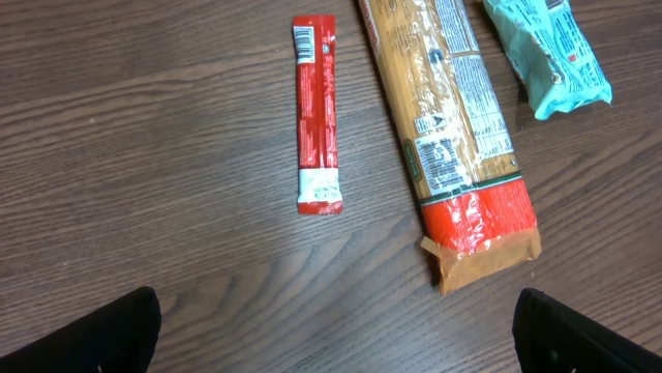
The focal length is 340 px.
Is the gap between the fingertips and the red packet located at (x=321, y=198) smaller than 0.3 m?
Yes.
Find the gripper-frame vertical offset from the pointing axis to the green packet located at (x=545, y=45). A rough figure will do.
It's 6 cm up.
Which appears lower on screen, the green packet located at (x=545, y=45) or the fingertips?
In the picture, the fingertips appear lower than the green packet located at (x=545, y=45).
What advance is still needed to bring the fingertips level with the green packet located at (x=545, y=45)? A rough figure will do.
The green packet located at (x=545, y=45): 22 cm.
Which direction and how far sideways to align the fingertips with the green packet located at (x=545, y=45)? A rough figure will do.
Approximately 17 cm to the right.
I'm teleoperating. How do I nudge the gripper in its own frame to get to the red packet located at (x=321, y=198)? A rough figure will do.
It's 1 cm to the left, 5 cm down and 15 cm forward in the gripper's frame.
